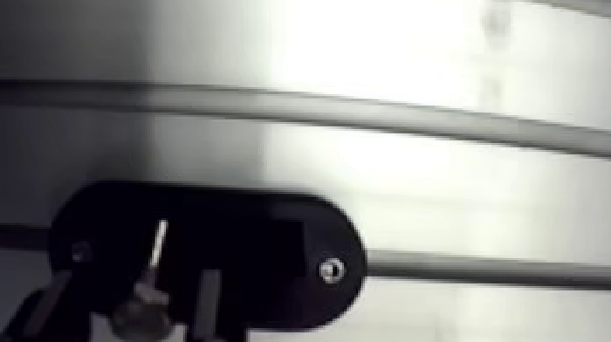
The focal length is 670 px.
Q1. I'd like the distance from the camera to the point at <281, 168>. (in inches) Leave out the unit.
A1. 8.6

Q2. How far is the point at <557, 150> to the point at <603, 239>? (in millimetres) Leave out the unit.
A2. 39

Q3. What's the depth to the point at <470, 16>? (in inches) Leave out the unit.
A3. 8.4

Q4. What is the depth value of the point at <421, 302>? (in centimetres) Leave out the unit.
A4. 23.1

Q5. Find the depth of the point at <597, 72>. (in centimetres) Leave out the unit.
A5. 21.9

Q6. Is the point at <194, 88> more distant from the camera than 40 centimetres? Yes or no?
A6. no

